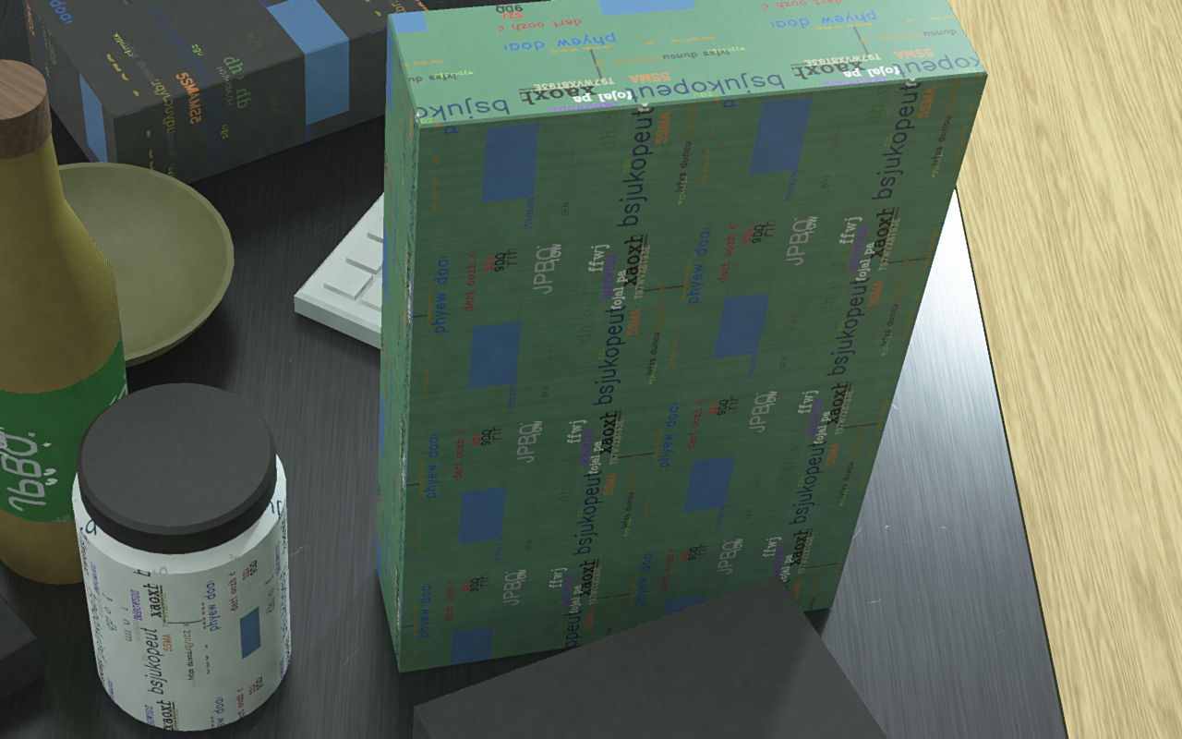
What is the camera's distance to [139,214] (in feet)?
3.156

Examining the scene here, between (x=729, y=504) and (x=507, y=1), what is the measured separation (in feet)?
1.358

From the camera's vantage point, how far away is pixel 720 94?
0.637 metres

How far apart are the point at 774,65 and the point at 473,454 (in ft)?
0.586

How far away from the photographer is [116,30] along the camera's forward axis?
3.226 feet

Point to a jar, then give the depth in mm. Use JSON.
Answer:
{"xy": [184, 554], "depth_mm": 720}

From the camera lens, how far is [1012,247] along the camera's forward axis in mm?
2244

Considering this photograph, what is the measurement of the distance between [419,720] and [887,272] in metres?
0.218

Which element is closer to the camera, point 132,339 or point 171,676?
point 171,676

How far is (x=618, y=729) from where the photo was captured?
70.1 cm

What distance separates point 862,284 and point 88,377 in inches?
10.99

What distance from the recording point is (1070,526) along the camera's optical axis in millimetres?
1992

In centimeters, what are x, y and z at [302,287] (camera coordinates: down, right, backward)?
(-3.7, -12.9, -94.2)

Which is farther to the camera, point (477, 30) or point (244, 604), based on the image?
point (244, 604)

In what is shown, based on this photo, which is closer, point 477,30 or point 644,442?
point 477,30

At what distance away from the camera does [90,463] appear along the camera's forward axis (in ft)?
2.373

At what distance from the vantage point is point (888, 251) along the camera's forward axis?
2.319 feet

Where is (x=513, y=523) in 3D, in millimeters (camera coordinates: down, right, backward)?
(56, -28, -770)
